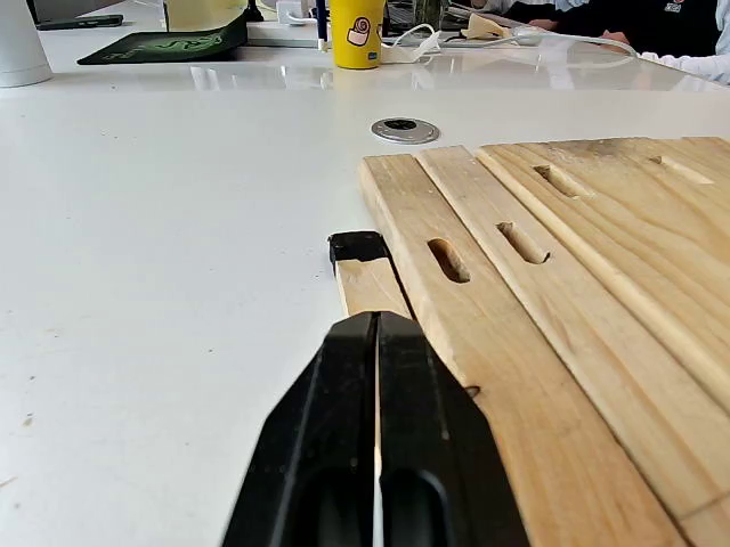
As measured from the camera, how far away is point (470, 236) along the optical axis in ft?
0.517

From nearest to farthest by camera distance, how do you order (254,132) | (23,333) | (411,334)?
(411,334)
(23,333)
(254,132)

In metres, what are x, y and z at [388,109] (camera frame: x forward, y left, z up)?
(0.352, -0.016, 0.192)

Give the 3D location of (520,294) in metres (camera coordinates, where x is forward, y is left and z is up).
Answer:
(0.129, -0.055, 0.002)

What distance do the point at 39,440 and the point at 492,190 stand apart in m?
0.210

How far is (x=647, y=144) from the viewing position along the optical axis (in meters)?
0.234

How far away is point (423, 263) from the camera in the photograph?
0.462 ft

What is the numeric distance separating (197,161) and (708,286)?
0.295 m

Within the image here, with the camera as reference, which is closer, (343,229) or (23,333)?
(23,333)

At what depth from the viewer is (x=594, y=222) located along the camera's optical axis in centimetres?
16.0

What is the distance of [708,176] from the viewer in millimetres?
203

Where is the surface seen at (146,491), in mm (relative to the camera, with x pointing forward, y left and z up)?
(93, 61, -52)

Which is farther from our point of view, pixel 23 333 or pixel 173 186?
pixel 173 186

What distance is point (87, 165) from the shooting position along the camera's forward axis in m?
0.238

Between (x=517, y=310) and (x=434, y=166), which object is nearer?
(x=517, y=310)

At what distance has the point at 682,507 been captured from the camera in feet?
0.257

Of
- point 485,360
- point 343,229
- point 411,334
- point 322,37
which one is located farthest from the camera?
point 322,37

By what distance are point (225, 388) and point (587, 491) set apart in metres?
0.108

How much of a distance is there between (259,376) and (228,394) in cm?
1.1

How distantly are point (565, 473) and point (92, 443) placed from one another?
0.130m

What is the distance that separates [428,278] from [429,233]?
34mm

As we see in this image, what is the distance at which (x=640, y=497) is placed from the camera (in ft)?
0.262

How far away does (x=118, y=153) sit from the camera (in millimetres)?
254
